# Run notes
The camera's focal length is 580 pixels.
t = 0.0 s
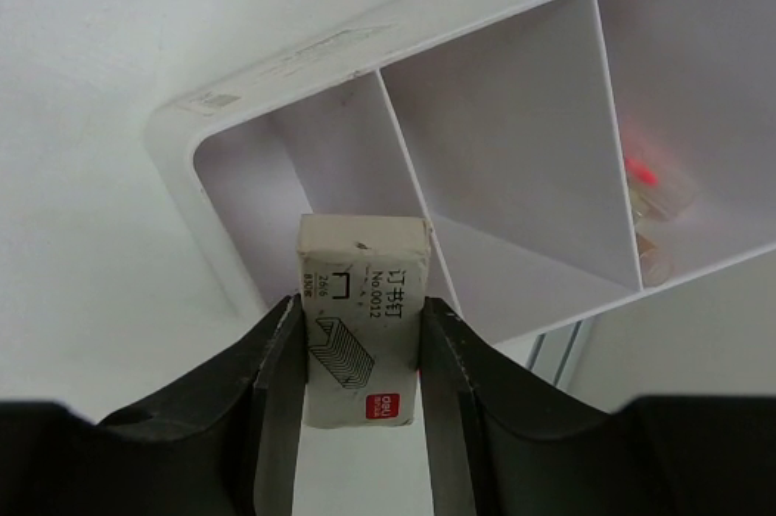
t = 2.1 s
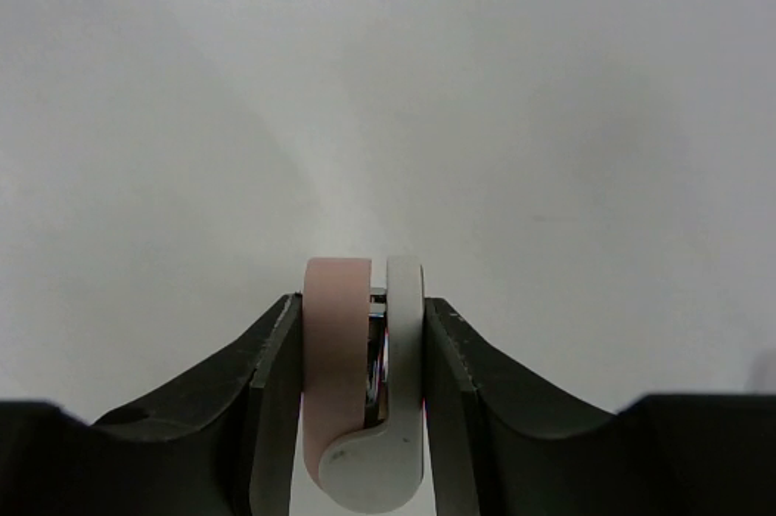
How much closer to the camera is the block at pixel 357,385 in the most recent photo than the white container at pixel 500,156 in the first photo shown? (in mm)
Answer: 70 mm.
